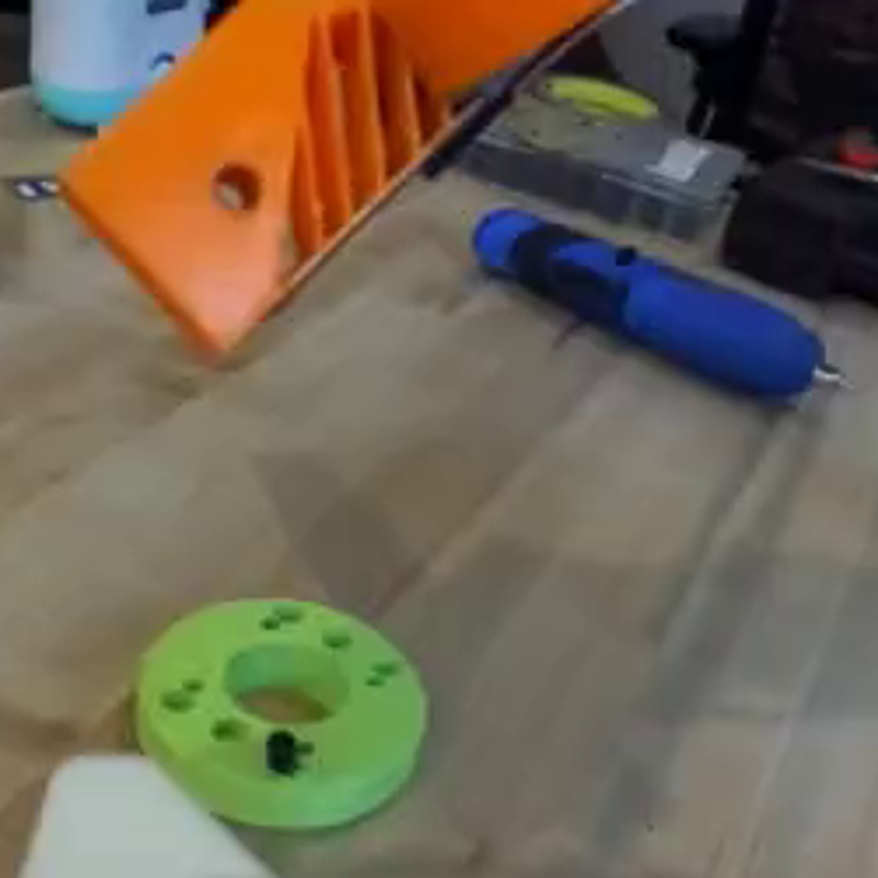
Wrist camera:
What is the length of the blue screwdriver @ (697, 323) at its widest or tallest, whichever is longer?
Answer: It's about 0.215 m long.
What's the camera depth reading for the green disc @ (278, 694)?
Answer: That's 0.407 m.
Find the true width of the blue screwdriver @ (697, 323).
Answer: I'd put it at 0.043 m.
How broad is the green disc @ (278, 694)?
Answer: About 0.086 m across.
